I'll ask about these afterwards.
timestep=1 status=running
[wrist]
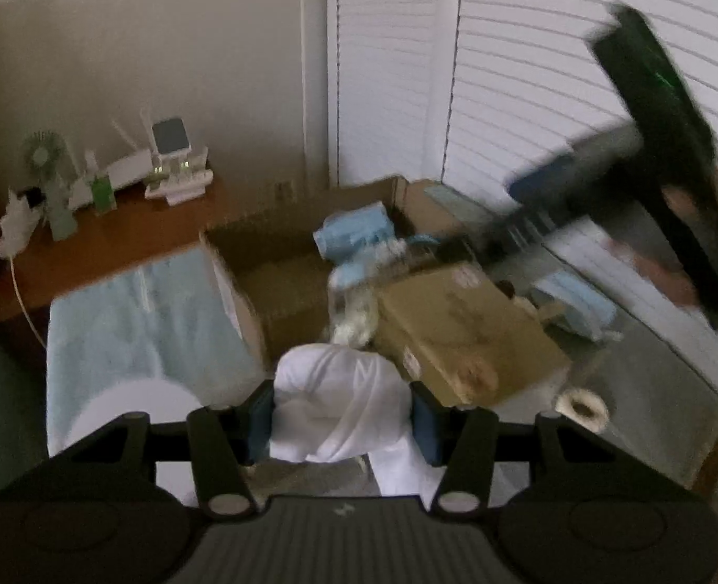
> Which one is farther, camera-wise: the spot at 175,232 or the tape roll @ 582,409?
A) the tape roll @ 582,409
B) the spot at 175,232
B
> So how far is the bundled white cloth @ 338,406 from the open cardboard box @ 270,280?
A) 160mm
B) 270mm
B
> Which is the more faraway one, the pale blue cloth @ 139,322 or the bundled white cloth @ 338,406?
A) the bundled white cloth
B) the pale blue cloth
B
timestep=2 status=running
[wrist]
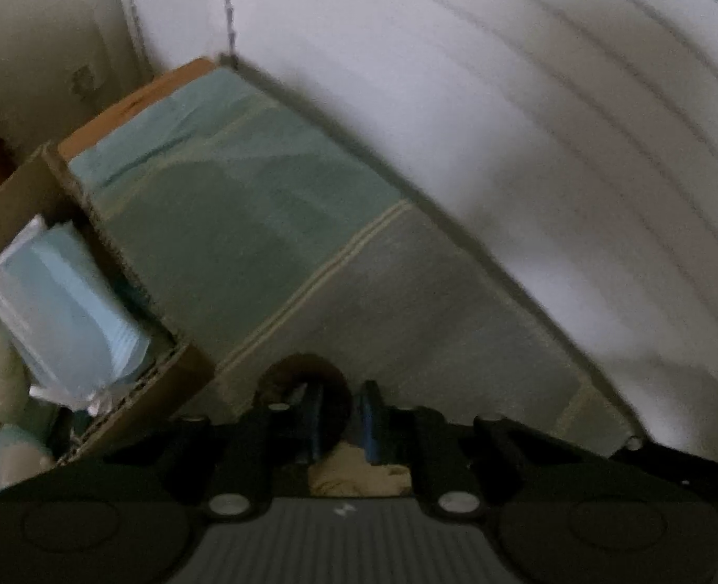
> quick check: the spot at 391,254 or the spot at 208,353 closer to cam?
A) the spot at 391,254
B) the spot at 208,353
B
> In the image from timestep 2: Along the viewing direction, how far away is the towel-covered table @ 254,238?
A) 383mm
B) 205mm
B
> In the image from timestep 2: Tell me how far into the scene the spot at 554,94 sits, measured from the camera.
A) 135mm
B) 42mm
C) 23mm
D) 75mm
A
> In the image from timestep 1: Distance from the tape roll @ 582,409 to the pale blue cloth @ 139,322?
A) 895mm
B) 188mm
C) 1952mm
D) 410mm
D
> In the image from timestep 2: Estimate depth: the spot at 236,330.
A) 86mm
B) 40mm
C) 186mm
C
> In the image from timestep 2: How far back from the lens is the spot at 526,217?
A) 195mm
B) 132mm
A
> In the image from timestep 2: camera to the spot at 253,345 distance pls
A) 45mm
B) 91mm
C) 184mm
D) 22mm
C
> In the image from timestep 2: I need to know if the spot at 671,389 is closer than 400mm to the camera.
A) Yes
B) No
A
